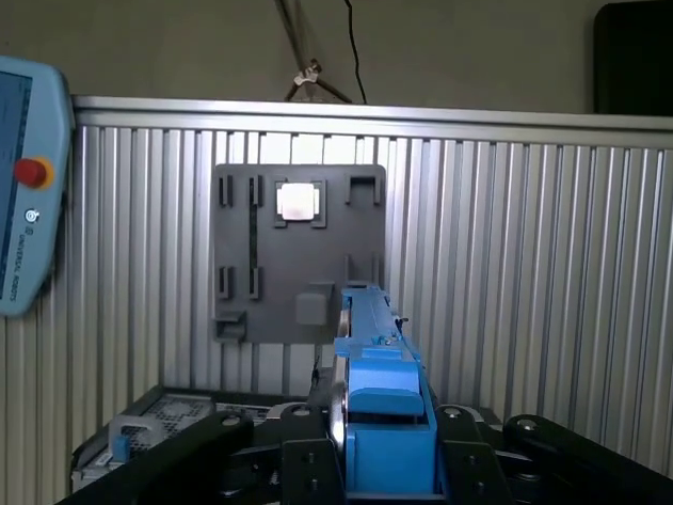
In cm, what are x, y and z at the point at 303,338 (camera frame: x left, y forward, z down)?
(4.1, 51.3, 10.6)

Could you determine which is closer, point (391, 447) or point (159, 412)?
point (391, 447)

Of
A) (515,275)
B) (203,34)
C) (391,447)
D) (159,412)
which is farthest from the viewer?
(203,34)

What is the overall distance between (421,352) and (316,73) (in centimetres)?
71.4

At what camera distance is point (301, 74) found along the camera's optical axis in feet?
3.126

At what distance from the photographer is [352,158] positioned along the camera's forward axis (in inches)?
19.90

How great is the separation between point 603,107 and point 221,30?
1.186 metres

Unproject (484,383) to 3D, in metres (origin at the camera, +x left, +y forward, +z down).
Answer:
(-0.183, 0.513, 0.162)

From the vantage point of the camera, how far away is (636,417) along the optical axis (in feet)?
1.681

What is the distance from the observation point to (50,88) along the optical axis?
18.47 inches

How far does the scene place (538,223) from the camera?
1.655 feet

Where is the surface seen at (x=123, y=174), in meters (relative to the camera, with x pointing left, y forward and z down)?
(0.264, 0.514, -0.096)

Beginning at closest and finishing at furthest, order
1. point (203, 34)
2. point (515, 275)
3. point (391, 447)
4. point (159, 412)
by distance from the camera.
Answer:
point (391, 447)
point (159, 412)
point (515, 275)
point (203, 34)

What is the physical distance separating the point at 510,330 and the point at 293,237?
288mm

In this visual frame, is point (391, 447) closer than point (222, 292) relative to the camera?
Yes

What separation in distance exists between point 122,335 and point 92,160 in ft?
0.726

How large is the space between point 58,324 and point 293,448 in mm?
563

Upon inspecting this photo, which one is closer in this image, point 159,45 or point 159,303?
point 159,303

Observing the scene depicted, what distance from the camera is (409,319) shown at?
50.7 cm

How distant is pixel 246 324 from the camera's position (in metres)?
0.512

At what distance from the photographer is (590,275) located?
19.85 inches

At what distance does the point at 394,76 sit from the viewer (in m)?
1.298

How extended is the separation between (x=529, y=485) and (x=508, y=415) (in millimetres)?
473
